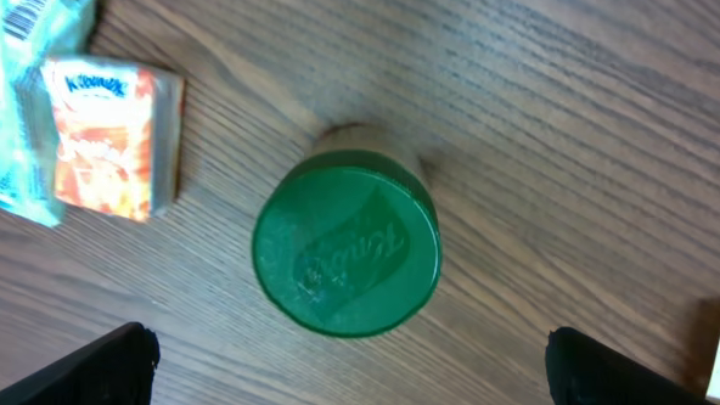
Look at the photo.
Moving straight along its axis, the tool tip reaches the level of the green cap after 41 millimetres.
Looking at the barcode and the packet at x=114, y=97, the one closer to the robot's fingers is the packet.
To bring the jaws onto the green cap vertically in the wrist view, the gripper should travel 6 millimetres up.
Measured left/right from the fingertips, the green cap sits 4 millimetres to the left.
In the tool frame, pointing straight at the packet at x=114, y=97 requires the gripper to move up.
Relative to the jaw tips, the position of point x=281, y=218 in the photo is higher.
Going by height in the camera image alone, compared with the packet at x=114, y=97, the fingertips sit lower.
